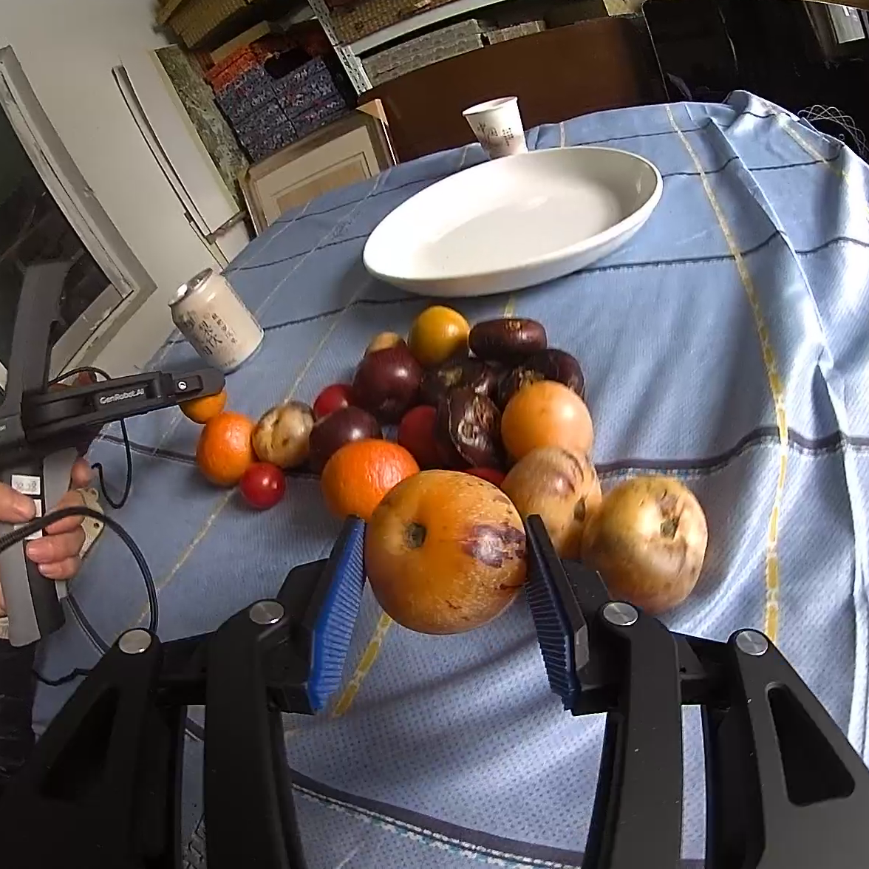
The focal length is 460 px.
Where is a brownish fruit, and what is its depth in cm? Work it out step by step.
Position in the image: (543, 413)
Endpoints: (501, 422), (589, 415)
Apparent size = √((589 − 501)² + (422 − 415)²) = 88 px
Real size ≈ 3.6 cm
Distance = focal length × real size / apparent size = 460 × 3.6 / 88 = 18.8 cm
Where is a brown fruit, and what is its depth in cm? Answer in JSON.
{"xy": [444, 540], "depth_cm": 9.5}
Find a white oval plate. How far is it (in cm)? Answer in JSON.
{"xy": [535, 216], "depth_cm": 36.9}
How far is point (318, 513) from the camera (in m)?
0.232
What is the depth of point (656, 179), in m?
0.283
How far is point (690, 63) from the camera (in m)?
0.792
